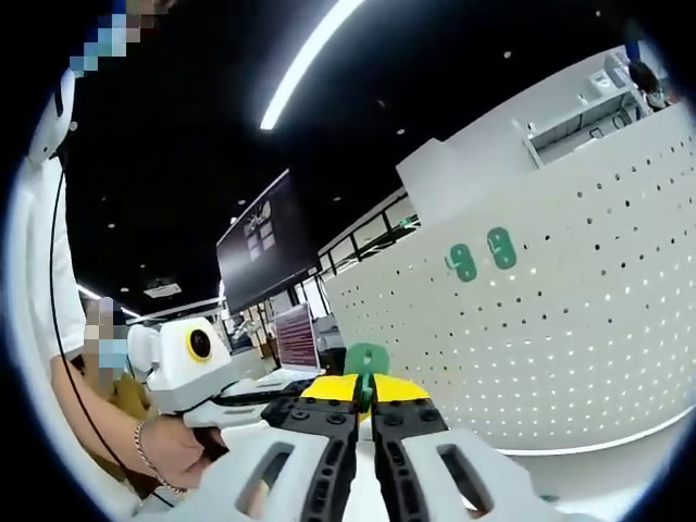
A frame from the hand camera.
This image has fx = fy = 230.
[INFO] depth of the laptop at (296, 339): 0.81 m
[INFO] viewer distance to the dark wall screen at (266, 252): 0.74 m
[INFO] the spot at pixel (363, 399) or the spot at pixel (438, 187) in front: the spot at pixel (363, 399)
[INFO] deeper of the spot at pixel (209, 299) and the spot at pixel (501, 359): the spot at pixel (209, 299)
